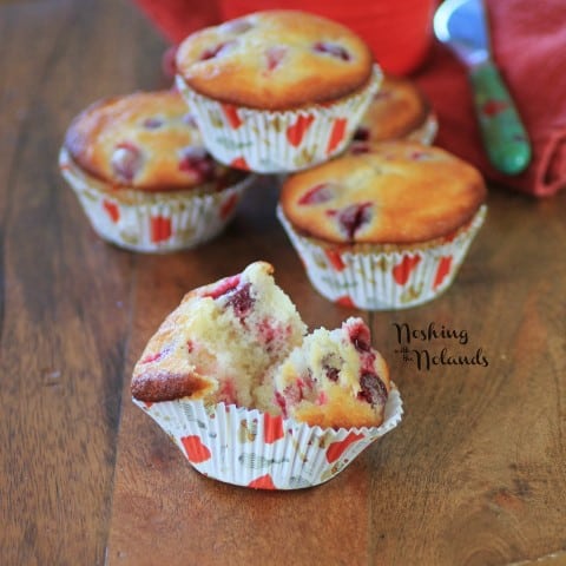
For the muffin at 258,384, the width is 7.7 centimeters.
The real-world width of the green knife handle at 499,120 is close to 1.6 centimeters.
By my estimate, the green knife handle at 499,120 is 60.3 centimeters from the camera.
The distance from the muffin at 258,384 to the paper muffin liner at 263,442 is 2.1 centimeters.
